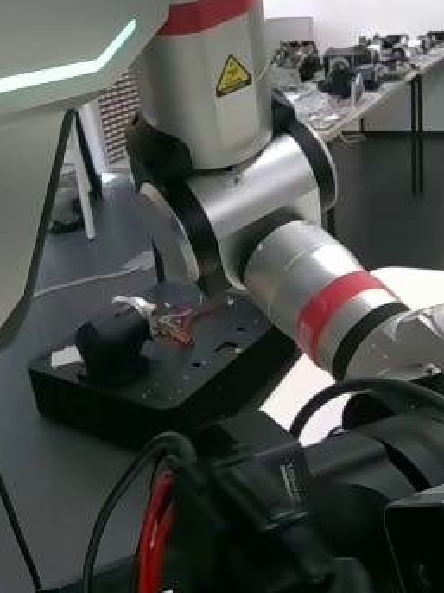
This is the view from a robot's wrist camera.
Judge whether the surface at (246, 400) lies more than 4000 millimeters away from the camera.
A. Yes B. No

B

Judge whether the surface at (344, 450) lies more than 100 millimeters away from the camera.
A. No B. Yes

B

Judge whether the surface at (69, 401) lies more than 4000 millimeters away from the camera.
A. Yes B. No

B

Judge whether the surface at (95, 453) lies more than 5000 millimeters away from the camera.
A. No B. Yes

A

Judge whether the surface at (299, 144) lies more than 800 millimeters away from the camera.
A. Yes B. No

B

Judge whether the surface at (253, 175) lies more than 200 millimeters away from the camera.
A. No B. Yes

B

